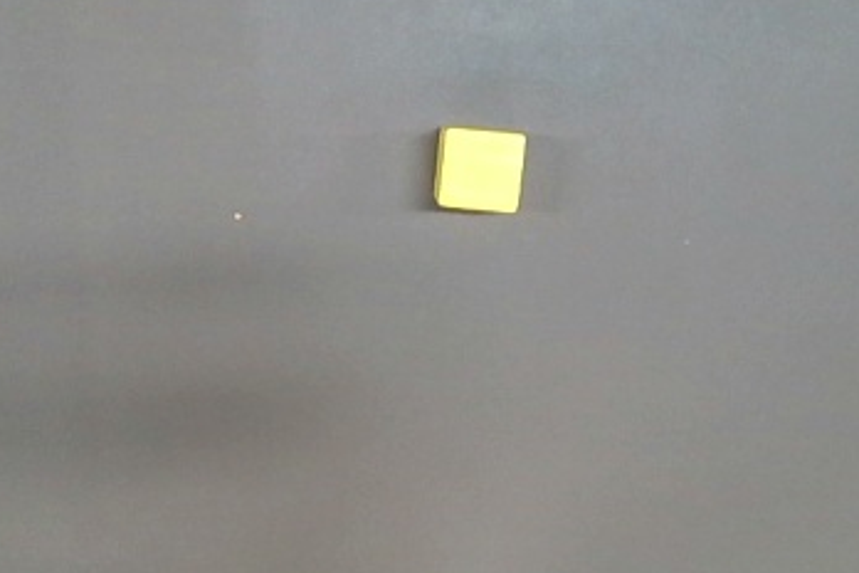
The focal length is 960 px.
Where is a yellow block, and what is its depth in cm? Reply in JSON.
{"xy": [480, 161], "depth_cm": 59.3}
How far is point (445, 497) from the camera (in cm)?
68.7
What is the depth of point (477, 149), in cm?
59.2
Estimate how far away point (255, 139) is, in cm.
64.0
